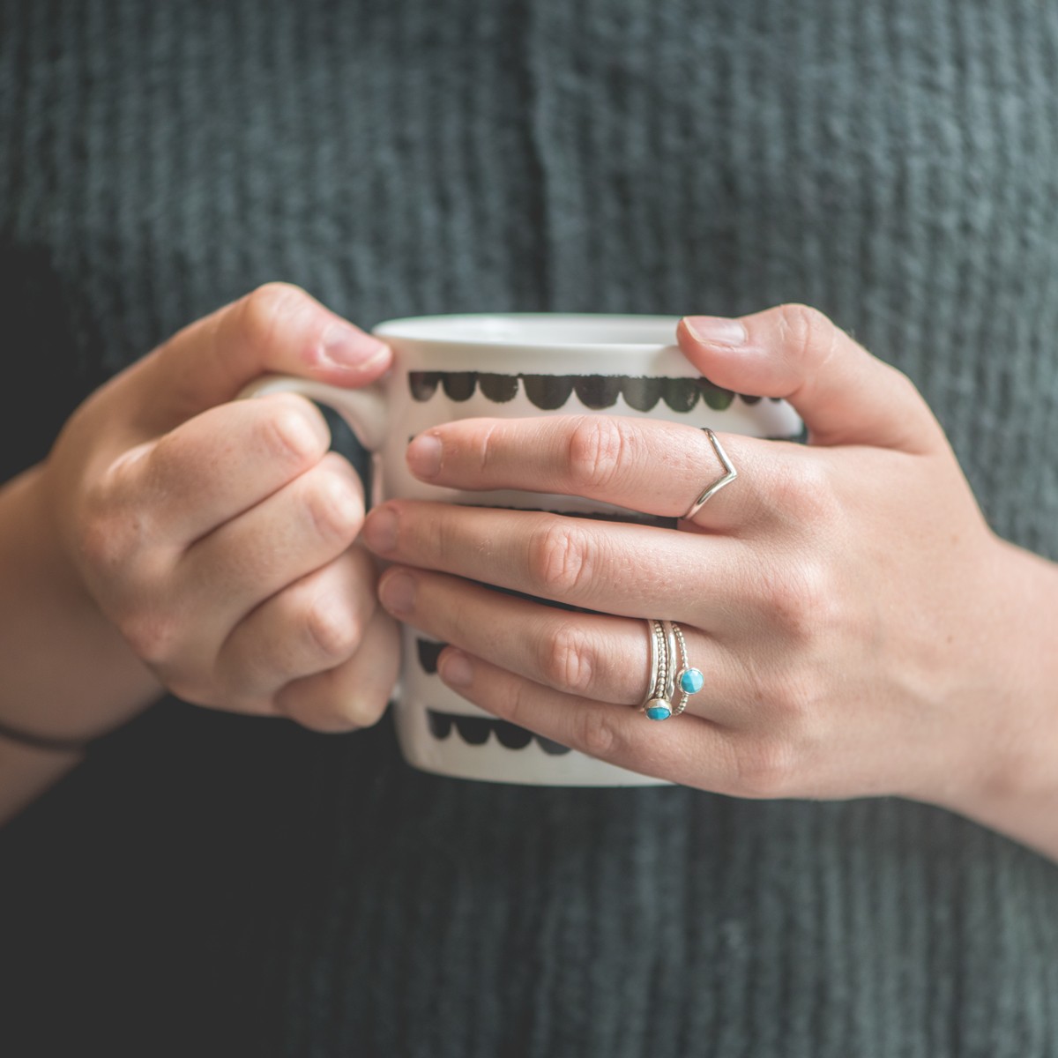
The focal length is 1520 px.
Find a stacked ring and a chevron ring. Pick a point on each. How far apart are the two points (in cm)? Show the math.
Stacked ring: at (668, 672), depth ≈ 31.5 cm
Chevron ring: at (718, 480), depth ≈ 30.9 cm
Difference across the image ≈ 4.1 cm
Depth difference = 31.5 - 30.9 = 0.6 cm
Total distance = √(difference across the image² + depth difference²) = √(4.1² + 0.6²) = 4.1 cm
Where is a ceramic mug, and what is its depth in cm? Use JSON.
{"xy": [515, 390], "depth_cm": 31.6}
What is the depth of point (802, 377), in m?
0.321
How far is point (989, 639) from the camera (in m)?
0.356
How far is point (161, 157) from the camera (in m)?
0.420
